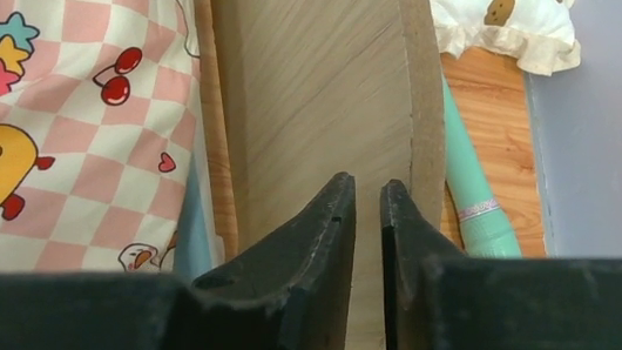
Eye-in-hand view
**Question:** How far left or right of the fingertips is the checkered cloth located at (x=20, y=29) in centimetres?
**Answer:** left: 13.0

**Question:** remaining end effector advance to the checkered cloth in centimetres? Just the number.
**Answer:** 6.2

